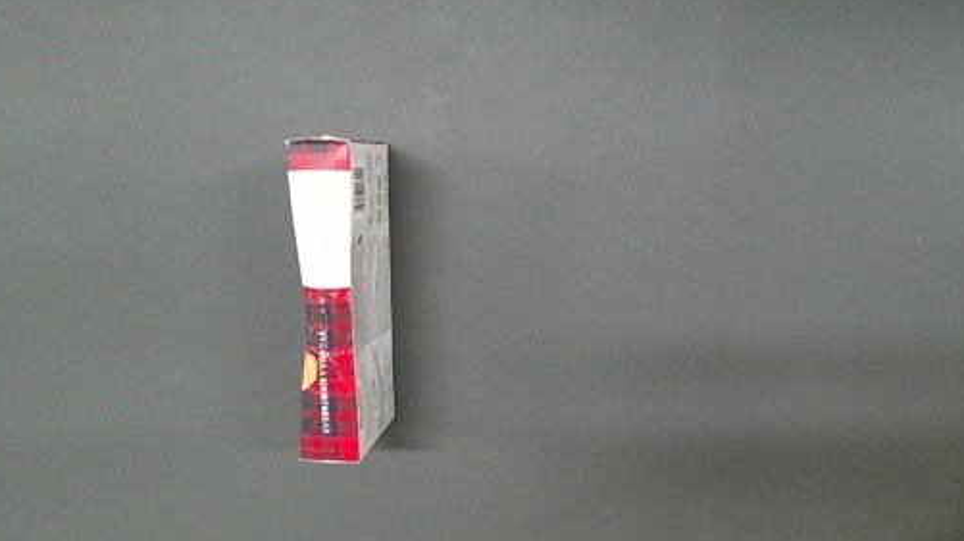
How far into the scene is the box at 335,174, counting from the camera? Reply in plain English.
The z-distance from the camera to the box at 335,174 is 43.4 cm.
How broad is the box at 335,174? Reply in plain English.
To grasp the box at 335,174, the gripper must open about 5.8 cm.
